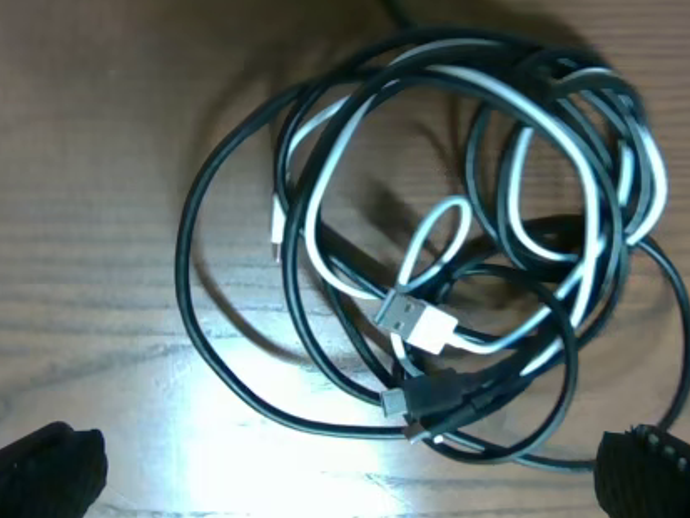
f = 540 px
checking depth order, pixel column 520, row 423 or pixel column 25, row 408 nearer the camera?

pixel column 25, row 408

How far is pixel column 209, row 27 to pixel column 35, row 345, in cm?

12.8 cm

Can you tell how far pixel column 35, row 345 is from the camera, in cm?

19.6 cm

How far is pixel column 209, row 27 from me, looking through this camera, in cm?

18.5 cm

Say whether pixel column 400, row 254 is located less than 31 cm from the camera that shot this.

yes

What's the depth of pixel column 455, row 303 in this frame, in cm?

21.7 cm

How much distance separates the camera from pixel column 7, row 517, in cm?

6.8 cm

